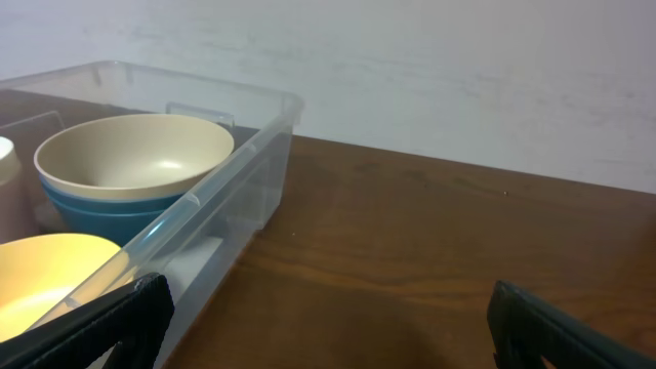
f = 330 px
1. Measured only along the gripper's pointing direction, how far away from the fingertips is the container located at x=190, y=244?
About 4.1in, forward only.
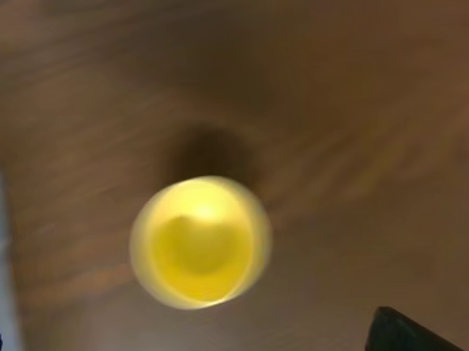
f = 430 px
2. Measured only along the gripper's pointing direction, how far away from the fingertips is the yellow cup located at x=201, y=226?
About 8.8in, forward only.
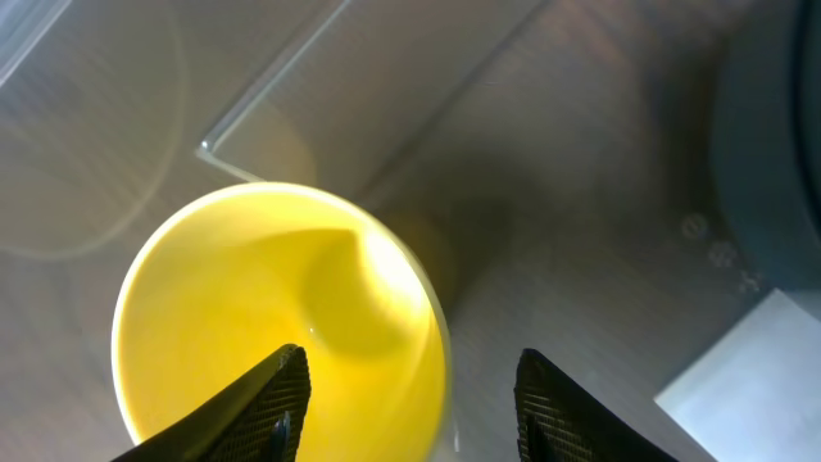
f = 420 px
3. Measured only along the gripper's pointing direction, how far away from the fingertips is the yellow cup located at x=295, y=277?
About 2.3in, forward only.
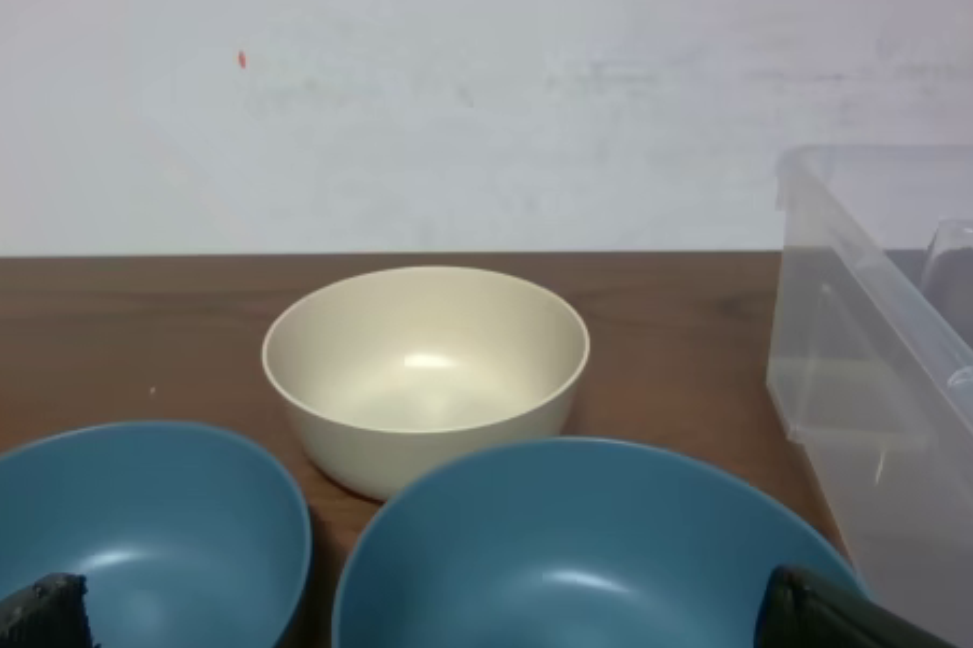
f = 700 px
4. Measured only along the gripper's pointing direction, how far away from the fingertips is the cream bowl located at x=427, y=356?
About 13.2in, forward only.
